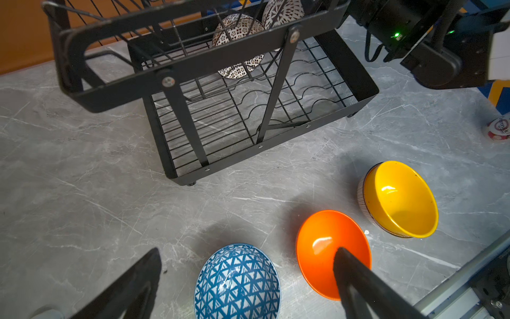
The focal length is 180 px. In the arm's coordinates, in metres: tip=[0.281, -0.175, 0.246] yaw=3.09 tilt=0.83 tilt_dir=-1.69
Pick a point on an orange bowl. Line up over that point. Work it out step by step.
Orange bowl: at (328, 231)
Going straight down, the gripper lands at: (239, 237)
Error right in the picture ≈ 0.148 m
Error up in the picture ≈ 0.009 m
Picture right, in the arm's axes = (cos(yaw), sin(yaw)) = (cos(3.09), sin(3.09)) = (-0.999, 0.052)
Picture up, in the arm's axes = (-sin(yaw), cos(yaw)) = (-0.052, -0.999)
Move = error right × picture right + error up × picture up = 0.148 × (-0.999, 0.052) + 0.009 × (-0.052, -0.999) = (-0.148, -0.001) m
Goal = tip + move = (0.281, -0.175) + (-0.148, -0.001) = (0.133, -0.176) m
Distance to move = √((-0.148)² + (-0.001)²) = 0.148 m
Already lined up (within 0.02 m)? 0.148 ≥ 0.02, so no
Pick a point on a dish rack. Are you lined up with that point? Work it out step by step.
Dish rack: at (218, 118)
Going straight down, the gripper lands at: (239, 237)
Error right in the picture ≈ -0.048 m
Error up in the picture ≈ 0.216 m
Picture right, in the arm's axes = (cos(yaw), sin(yaw)) = (cos(3.09), sin(3.09)) = (-0.999, 0.052)
Picture up, in the arm's axes = (-sin(yaw), cos(yaw)) = (-0.052, -0.999)
Move = error right × picture right + error up × picture up = -0.048 × (-0.999, 0.052) + 0.216 × (-0.052, -0.999) = (0.037, -0.218) m
Goal = tip + move = (0.281, -0.175) + (0.037, -0.218) = (0.318, -0.393) m
Distance to move = √(0.037² + (-0.218)²) = 0.221 m
Lined up (within 0.02 m)? 0.221 ≥ 0.02, so no
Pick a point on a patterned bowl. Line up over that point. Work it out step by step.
Patterned bowl: at (238, 282)
Going straight down, the gripper lands at: (239, 237)
Error right in the picture ≈ -0.001 m
Error up in the picture ≈ -0.062 m
Picture right, in the arm's axes = (cos(yaw), sin(yaw)) = (cos(3.09), sin(3.09)) = (-0.999, 0.052)
Picture up, in the arm's axes = (-sin(yaw), cos(yaw)) = (-0.052, -0.999)
Move = error right × picture right + error up × picture up = -0.001 × (-0.999, 0.052) + (-0.062) × (-0.052, -0.999) = (0.004, 0.062) m
Goal = tip + move = (0.281, -0.175) + (0.004, 0.062) = (0.285, -0.113) m
Distance to move = √(0.004² + 0.062²) = 0.062 m
Already lined up (within 0.02 m)? 0.062 ≥ 0.02, so no
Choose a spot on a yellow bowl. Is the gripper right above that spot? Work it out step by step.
Yellow bowl: at (395, 196)
Going straight down, the gripper lands at: (239, 237)
Error right in the picture ≈ 0.276 m
Error up in the picture ≈ 0.063 m
Picture right, in the arm's axes = (cos(yaw), sin(yaw)) = (cos(3.09), sin(3.09)) = (-0.999, 0.052)
Picture up, in the arm's axes = (-sin(yaw), cos(yaw)) = (-0.052, -0.999)
Move = error right × picture right + error up × picture up = 0.276 × (-0.999, 0.052) + 0.063 × (-0.052, -0.999) = (-0.279, -0.049) m
Goal = tip + move = (0.281, -0.175) + (-0.279, -0.049) = (0.002, -0.224) m
Distance to move = √((-0.279)² + (-0.049)²) = 0.283 m
Lined up (within 0.02 m)? 0.283 ≥ 0.02, so no
